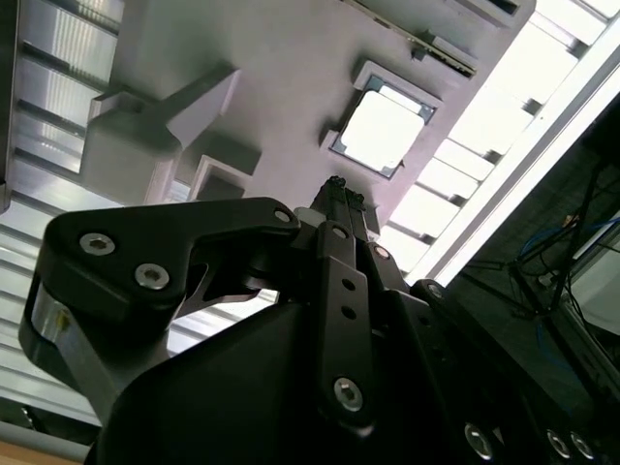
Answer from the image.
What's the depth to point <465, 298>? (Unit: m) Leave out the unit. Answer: 1.407
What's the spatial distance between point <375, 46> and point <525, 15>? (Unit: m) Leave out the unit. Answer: 0.087
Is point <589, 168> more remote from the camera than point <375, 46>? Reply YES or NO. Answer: YES
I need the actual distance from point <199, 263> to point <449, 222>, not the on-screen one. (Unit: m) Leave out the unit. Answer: 0.250
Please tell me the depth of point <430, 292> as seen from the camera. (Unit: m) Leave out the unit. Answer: 0.116
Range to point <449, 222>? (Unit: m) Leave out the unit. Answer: 0.303
